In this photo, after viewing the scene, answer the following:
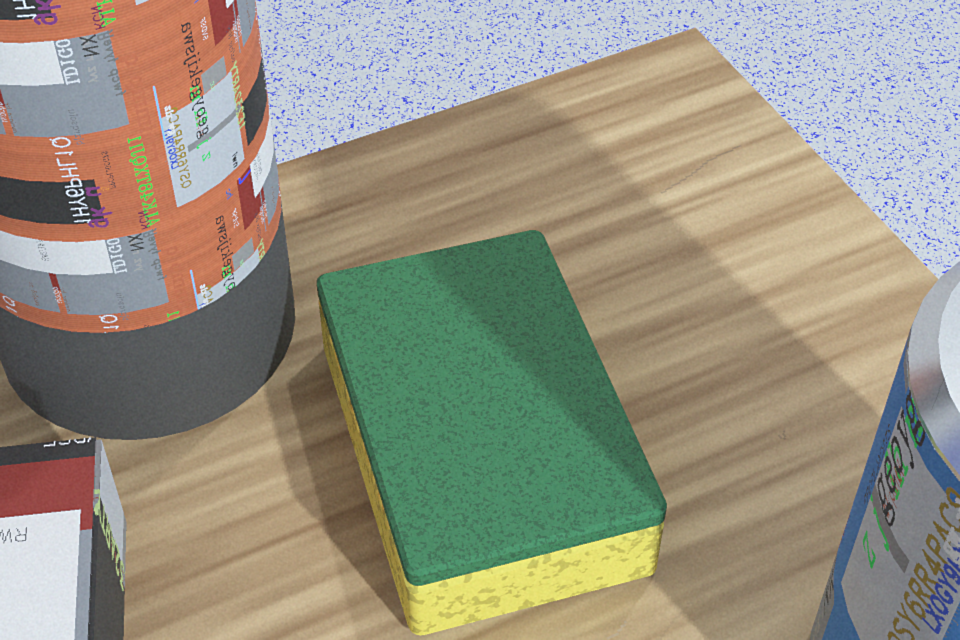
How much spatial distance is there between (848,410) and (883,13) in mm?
1762

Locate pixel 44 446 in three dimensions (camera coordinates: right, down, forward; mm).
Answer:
(-94, 27, 328)

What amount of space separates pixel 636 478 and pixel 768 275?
100 mm

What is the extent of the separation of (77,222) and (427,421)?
0.087 meters

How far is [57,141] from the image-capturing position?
0.297 meters

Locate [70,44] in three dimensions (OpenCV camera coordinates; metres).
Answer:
(-0.076, -0.051, 0.281)

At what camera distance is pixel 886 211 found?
1776 millimetres

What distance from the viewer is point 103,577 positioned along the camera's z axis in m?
0.316

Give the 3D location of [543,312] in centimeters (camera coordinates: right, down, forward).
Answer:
(1.5, -0.2, 36.2)

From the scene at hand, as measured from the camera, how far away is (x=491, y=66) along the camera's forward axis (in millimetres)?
1950

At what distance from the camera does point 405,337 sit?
35.6 centimetres

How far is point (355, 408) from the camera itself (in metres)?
0.343

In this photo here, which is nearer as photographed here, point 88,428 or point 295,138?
point 88,428

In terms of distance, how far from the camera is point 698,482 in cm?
36.2

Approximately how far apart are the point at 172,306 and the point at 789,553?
0.497 ft

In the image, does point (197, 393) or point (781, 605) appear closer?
point (781, 605)

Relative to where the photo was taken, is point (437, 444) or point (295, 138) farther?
point (295, 138)

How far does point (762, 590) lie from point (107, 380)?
0.158 m

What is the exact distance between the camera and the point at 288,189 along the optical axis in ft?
1.406

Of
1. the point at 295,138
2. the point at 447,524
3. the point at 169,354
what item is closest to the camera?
the point at 447,524

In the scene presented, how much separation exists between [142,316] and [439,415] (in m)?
0.070

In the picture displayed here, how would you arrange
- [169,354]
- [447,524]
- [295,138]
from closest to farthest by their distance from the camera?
[447,524] → [169,354] → [295,138]

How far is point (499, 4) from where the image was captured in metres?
2.036
